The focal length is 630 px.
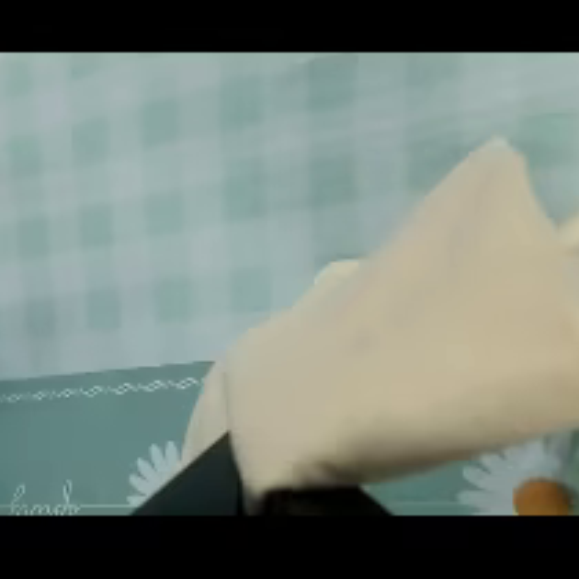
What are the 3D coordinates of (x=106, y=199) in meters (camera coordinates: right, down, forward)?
(-0.176, -0.086, 0.600)

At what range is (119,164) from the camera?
0.593 meters

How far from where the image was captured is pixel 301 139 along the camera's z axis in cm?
53.5

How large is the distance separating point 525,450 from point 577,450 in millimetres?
35

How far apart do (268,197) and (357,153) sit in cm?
8.3

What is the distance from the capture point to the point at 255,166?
0.550m

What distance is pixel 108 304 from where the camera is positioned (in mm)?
605

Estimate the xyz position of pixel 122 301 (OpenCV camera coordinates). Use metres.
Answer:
(-0.160, 0.012, 0.600)

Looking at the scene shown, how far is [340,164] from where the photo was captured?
0.525 m

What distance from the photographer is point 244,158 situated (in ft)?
1.815

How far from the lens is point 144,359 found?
59.6 centimetres

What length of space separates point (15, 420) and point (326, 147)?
431 mm

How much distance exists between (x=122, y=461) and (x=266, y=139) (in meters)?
0.337

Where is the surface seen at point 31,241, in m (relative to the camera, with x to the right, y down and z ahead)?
(-0.262, -0.049, 0.632)

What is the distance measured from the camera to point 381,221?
1.690 feet

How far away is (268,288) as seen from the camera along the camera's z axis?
55.0 cm

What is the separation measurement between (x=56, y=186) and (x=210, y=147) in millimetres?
171

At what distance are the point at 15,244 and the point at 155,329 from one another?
185mm
